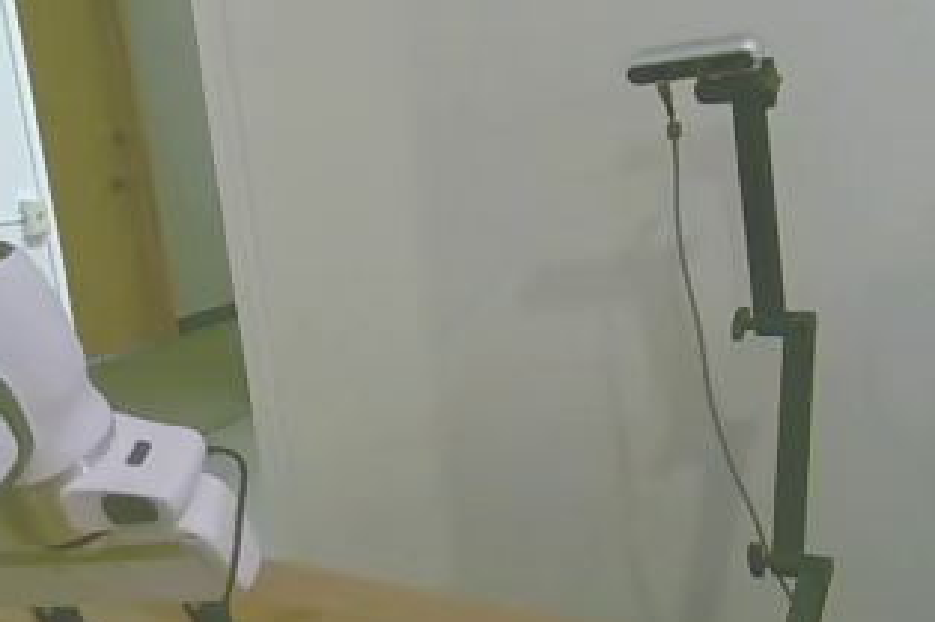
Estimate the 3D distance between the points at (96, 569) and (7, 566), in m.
0.063
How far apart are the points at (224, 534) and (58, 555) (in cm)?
11.8
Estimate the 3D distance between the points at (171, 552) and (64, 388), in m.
0.128
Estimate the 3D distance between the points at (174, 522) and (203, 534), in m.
0.019
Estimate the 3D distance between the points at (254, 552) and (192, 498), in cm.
6.1
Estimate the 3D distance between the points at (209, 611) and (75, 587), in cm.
8.8
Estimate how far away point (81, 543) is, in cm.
70.4
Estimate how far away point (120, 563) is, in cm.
72.6
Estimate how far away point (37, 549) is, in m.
0.738
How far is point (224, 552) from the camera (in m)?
0.694
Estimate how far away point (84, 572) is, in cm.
73.8
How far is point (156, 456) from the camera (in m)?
0.686
